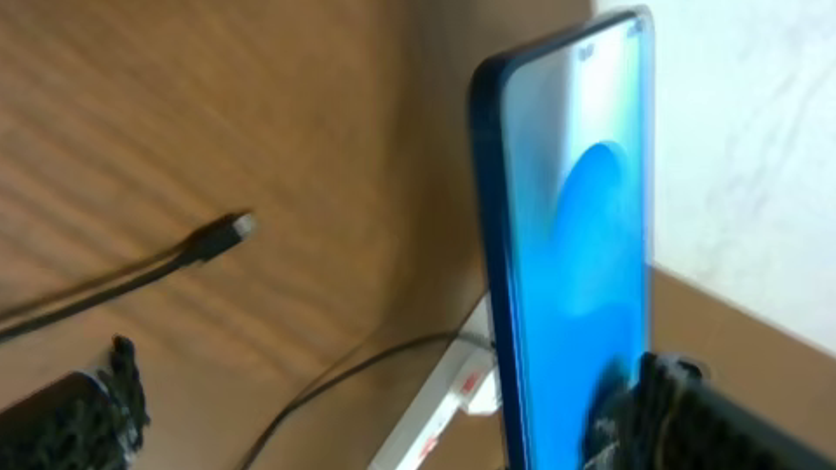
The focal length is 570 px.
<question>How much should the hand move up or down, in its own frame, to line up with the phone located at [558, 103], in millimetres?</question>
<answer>up by 36 millimetres</answer>
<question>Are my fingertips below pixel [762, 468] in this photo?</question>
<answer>no</answer>
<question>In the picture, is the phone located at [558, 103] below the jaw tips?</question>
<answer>no</answer>
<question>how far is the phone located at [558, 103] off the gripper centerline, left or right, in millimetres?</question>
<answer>right by 36 millimetres</answer>
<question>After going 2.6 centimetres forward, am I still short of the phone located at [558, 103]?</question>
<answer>yes</answer>
